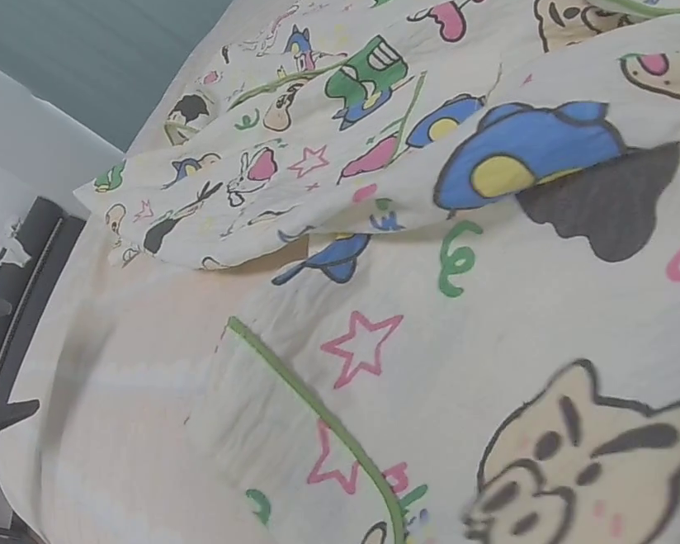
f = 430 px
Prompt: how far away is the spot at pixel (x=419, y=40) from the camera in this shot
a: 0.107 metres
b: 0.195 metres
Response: b

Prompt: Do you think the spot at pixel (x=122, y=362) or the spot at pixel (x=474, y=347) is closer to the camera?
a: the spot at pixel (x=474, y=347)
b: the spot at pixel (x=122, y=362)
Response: a

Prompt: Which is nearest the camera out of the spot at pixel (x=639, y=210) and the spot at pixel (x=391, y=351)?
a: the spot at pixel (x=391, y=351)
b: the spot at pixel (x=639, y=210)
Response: b

